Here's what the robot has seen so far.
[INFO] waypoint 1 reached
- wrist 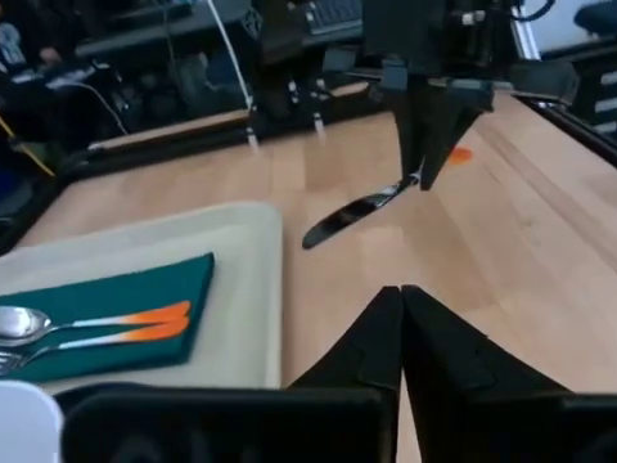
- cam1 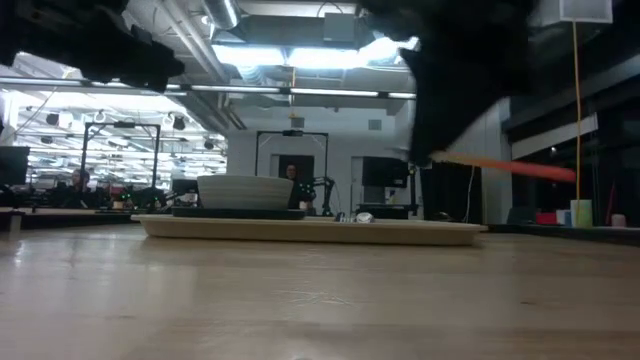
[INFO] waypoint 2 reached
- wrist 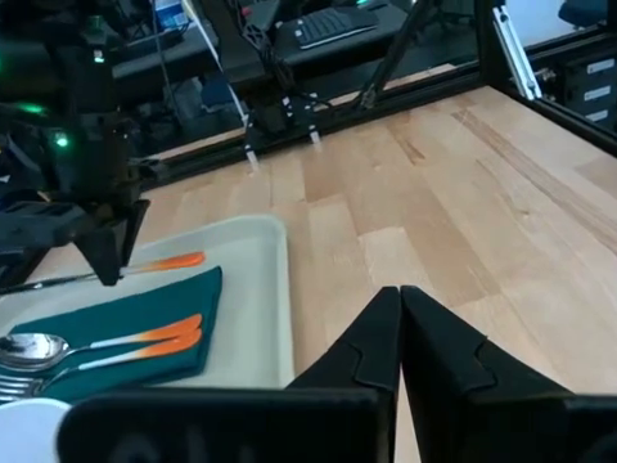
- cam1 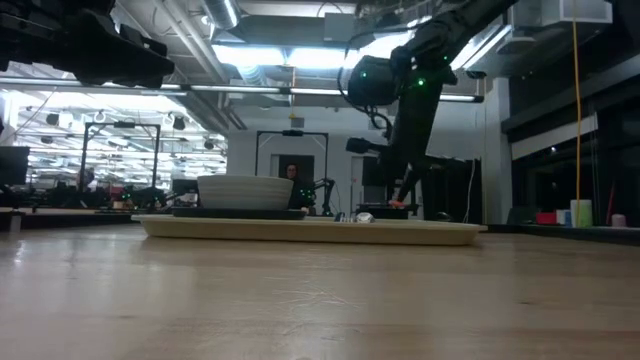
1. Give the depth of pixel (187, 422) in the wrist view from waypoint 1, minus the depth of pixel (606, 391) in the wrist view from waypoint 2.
-18.8 centimeters
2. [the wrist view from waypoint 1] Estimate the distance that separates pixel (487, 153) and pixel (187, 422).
52.1 centimeters
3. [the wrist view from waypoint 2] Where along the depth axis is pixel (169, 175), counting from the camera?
72.0 centimeters
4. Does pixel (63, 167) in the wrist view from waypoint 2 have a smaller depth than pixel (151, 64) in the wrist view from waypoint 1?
Yes
